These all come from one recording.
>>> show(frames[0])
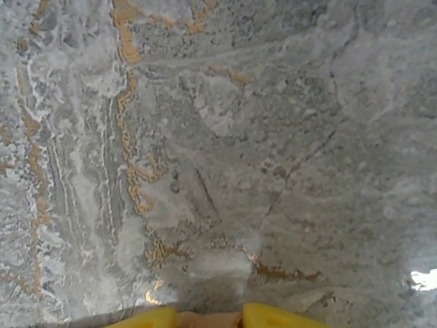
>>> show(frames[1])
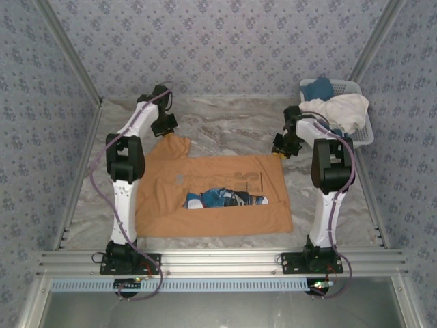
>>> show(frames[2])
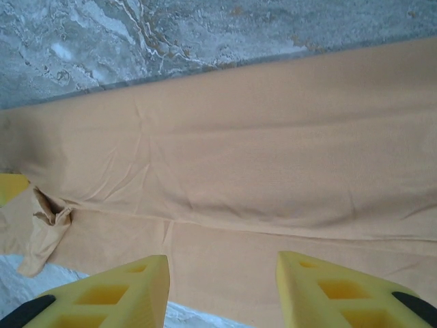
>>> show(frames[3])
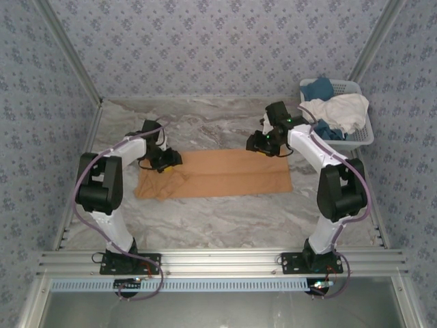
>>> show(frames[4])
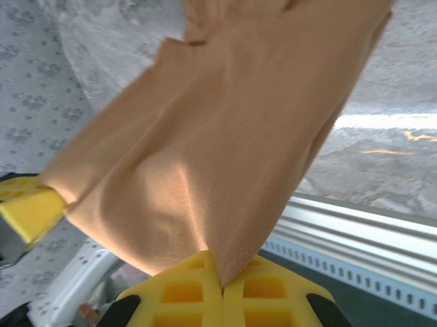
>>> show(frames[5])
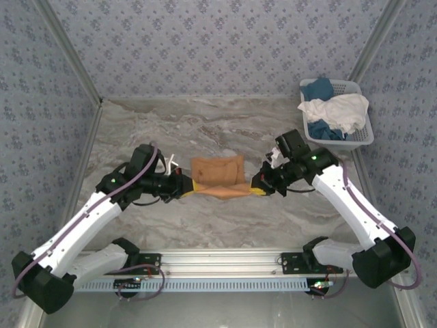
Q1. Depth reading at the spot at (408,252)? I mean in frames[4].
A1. I'd say 26.8 centimetres.

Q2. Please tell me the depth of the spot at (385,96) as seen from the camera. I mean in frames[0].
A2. The spot at (385,96) sits about 7.1 centimetres away.

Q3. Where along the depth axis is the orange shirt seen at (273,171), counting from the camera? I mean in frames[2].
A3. About 19.4 centimetres.

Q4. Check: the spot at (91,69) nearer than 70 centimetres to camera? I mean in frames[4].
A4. yes

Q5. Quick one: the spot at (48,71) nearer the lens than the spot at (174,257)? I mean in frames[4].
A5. no

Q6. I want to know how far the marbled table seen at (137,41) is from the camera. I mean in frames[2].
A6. Roughly 22.7 centimetres from the viewpoint.

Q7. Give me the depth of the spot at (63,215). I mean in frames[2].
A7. The spot at (63,215) sits about 32.2 centimetres away.

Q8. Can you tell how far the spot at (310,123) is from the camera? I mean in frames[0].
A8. Depth: 7.5 centimetres.

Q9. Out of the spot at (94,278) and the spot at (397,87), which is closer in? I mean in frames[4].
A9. The spot at (397,87) is the nearer one.

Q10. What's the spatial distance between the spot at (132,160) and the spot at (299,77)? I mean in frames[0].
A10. Straight line: 4.1 centimetres.

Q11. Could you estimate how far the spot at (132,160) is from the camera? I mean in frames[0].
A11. The camera is 8.6 centimetres from the spot at (132,160).

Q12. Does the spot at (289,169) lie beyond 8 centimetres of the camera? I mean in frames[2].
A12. yes

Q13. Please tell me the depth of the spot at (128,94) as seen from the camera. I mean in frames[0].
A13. It's roughly 8.1 centimetres from the lens.

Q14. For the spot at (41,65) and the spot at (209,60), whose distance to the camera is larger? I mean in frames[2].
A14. The spot at (41,65) is farther.

